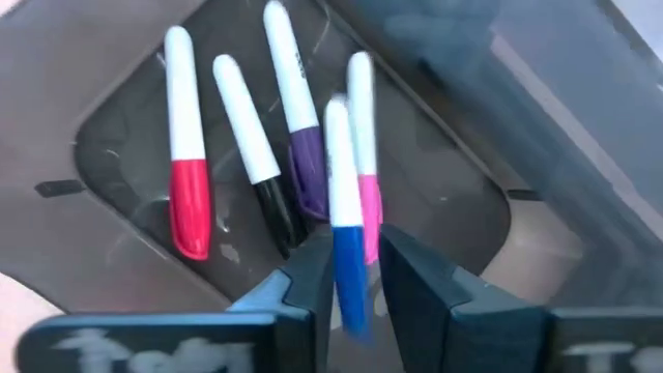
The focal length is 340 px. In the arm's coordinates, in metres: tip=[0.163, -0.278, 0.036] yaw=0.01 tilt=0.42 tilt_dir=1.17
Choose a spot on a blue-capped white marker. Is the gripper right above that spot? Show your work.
Blue-capped white marker: pixel (344, 208)
Where the gripper would land: (360, 241)
Error right in the image ≈ -0.005 m
Error up in the image ≈ 0.010 m
Image right, in the arm's axes = (cos(yaw), sin(yaw)) = (cos(0.01), sin(0.01)) = (1.000, 0.010)
Image up, in the arm's axes = (-sin(yaw), cos(yaw)) = (-0.010, 1.000)
Move = error right × image right + error up × image up = -0.005 × (1.000, 0.010) + 0.010 × (-0.010, 1.000) = (-0.005, 0.010) m
New position = tip + move = (0.163, -0.278) + (-0.005, 0.010) = (0.158, -0.268) m
Distance to move = √((-0.005)² + 0.010²) = 0.011 m
Lined up (within 0.02 m)? 0.011 < 0.02, so yes
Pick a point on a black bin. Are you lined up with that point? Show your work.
Black bin: pixel (125, 136)
Where the gripper would land: (360, 241)
Error right in the image ≈ -0.088 m
Error up in the image ≈ 0.038 m
Image right, in the arm's axes = (cos(yaw), sin(yaw)) = (cos(0.01), sin(0.01)) = (1.000, 0.010)
Image up, in the arm's axes = (-sin(yaw), cos(yaw)) = (-0.010, 1.000)
Move = error right × image right + error up × image up = -0.088 × (1.000, 0.010) + 0.038 × (-0.010, 1.000) = (-0.088, 0.037) m
New position = tip + move = (0.163, -0.278) + (-0.088, 0.037) = (0.075, -0.241) m
Distance to move = √((-0.088)² + 0.037²) = 0.095 m
Lined up (within 0.02 m)? 0.095 ≥ 0.02, so no
